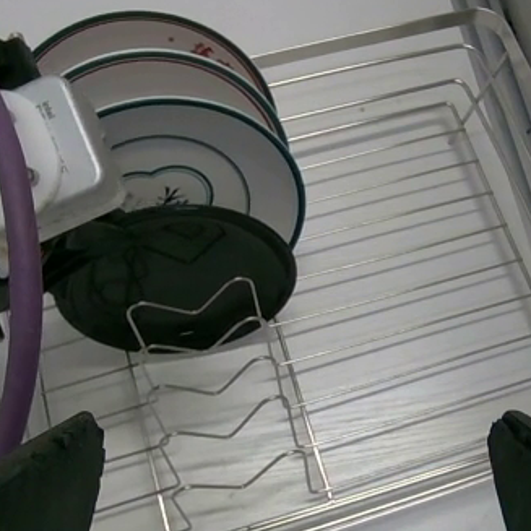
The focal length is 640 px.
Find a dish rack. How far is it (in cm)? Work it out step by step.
Position in the image: (447, 307)
Endpoints: (274, 54), (382, 516)
Apparent size = √((382 − 274)² + (516 − 54)²) = 474 px
Physical size ≈ 32.8 cm
Distance from the camera = focal length × physical size / apparent size = 640 × 32.8 / 474 = 44.3 cm
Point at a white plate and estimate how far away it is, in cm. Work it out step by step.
Position in the image: (119, 77)
Endpoints: (73, 69), (268, 103)
Apparent size = √((268 − 73)² + (103 − 69)²) = 198 px
Physical size ≈ 11.2 cm
Distance from the camera = focal length × physical size / apparent size = 640 × 11.2 / 198 = 36.2 cm
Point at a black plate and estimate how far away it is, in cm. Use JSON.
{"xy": [169, 255], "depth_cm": 37.6}
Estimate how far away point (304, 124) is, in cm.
53.7
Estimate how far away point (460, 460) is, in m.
0.457
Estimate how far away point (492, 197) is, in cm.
50.9
